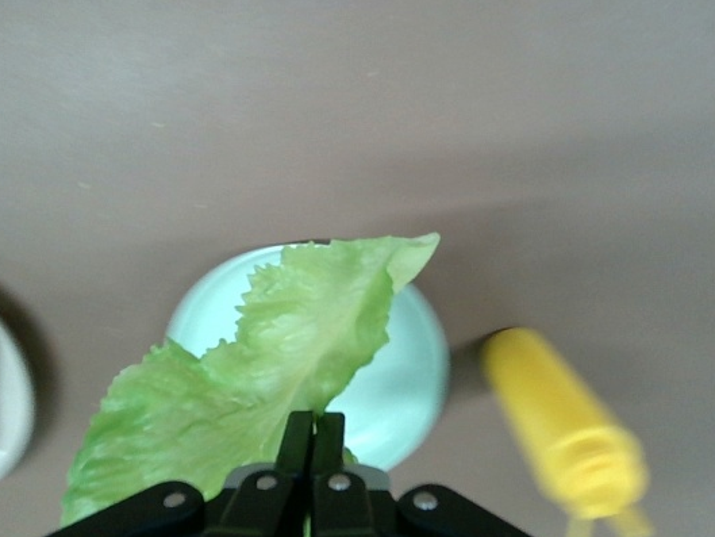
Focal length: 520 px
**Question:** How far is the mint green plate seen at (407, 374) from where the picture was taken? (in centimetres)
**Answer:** 39.7 cm

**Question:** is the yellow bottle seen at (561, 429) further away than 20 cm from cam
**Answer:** Yes

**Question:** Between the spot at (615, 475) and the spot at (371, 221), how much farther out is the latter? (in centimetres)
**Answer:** 11.6 cm

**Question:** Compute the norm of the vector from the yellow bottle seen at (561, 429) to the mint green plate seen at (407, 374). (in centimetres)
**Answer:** 13.9 cm

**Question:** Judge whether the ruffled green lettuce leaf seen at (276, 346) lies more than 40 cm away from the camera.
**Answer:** No

